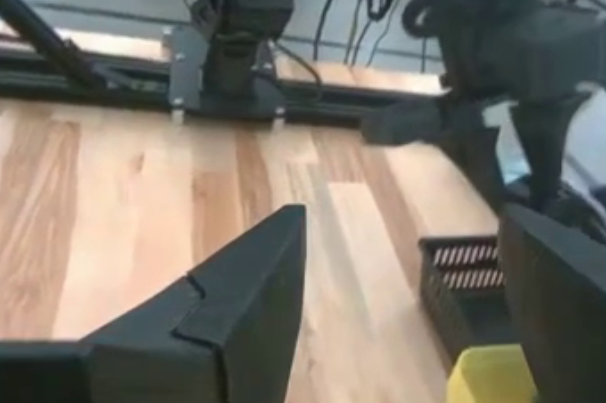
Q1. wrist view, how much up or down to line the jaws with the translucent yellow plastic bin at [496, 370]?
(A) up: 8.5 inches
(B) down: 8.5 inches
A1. (B)

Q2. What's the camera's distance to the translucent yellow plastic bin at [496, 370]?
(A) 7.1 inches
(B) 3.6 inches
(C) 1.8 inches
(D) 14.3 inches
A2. (D)

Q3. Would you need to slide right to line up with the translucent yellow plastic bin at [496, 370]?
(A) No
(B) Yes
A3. (B)

